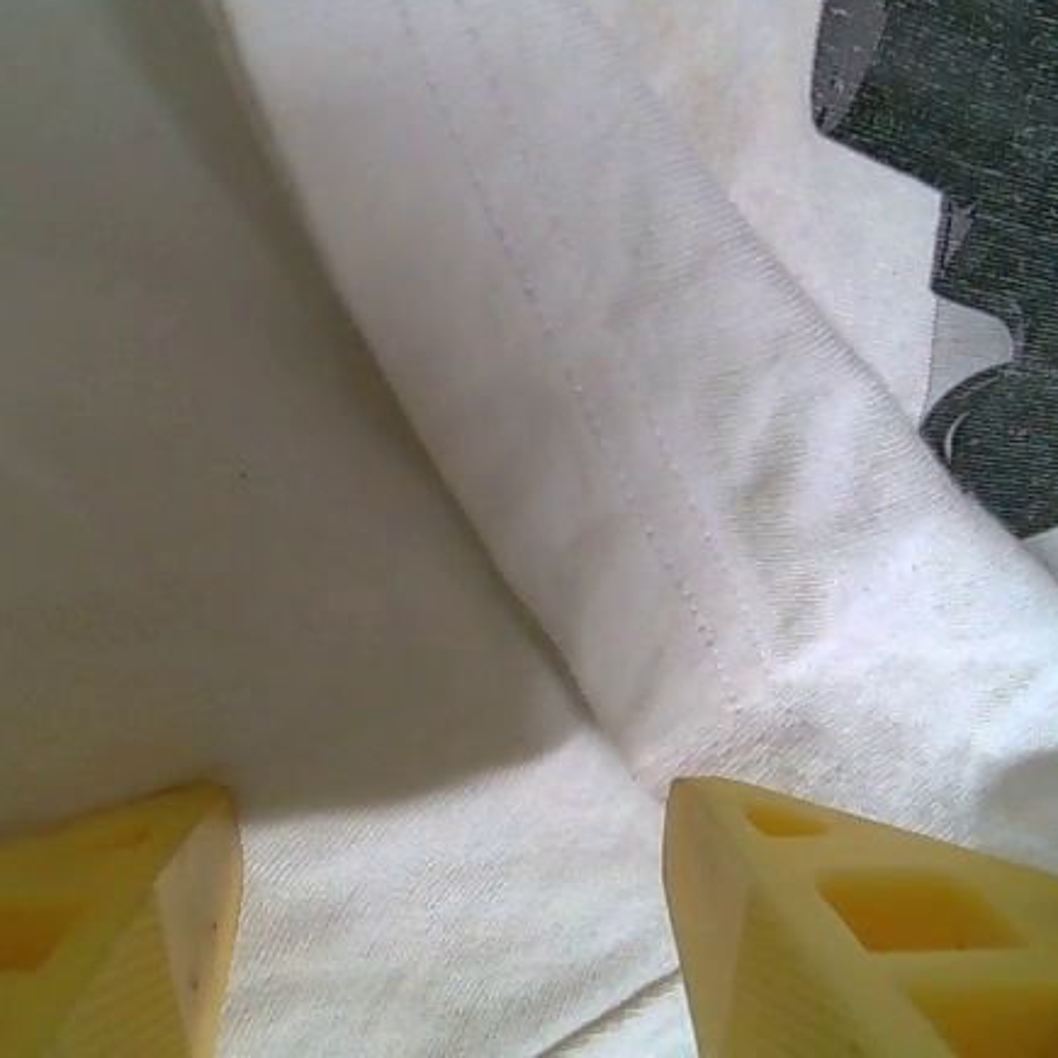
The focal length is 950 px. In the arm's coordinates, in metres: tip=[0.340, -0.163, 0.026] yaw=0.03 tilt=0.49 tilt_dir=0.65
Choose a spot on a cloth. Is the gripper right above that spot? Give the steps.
Cloth: pixel (49, 509)
Spot straight below the gripper: (408, 769)
Gap right in the image ~ -0.034 m
Gap up in the image ~ 0.033 m
Image right, in the arm's axes = (cos(yaw), sin(yaw)) = (cos(0.03), sin(0.03)) = (1.000, 0.030)
Image up, in the arm's axes = (-sin(yaw), cos(yaw)) = (-0.030, 1.000)
Move = gap right * image right + gap up * image up = -0.034 * (1.000, 0.030) + 0.033 * (-0.030, 1.000) = (-0.035, 0.032) m
New position = tip + move = (0.340, -0.163) + (-0.035, 0.032) = (0.305, -0.131) m
Distance to move = sqrt((-0.035)**2 + 0.032**2) = 0.047 m
Lined up (within 0.02 m)? 0.047 >= 0.02, so no
